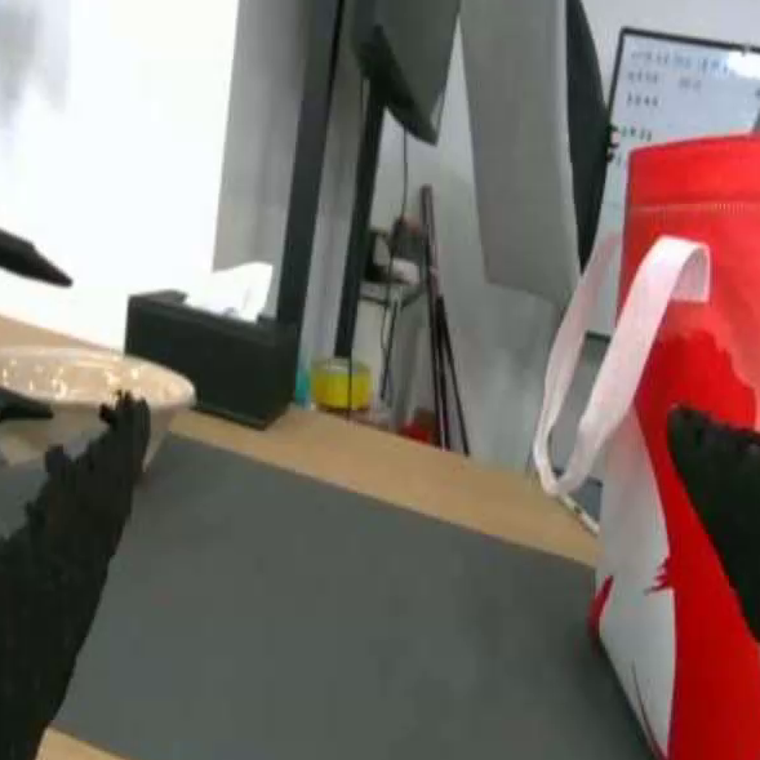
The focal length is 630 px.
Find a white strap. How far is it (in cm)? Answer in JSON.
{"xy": [674, 274], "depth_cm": 30.1}
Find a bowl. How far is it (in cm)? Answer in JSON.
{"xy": [84, 370], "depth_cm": 60.5}
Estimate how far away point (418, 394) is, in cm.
309.8
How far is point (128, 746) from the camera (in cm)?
32.6
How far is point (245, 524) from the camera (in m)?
0.559
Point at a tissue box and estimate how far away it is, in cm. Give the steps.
Pixel: (239, 364)
Edge pixels: (127, 334), (294, 382)
Span in the image = sqrt((294 - 127)^2 + (382 - 334)^2) = 174 px
Actual span: about 21.7 cm
Depth = focal length * actual span / span in the image = 630 * 21.7 / 174 = 78.6 cm
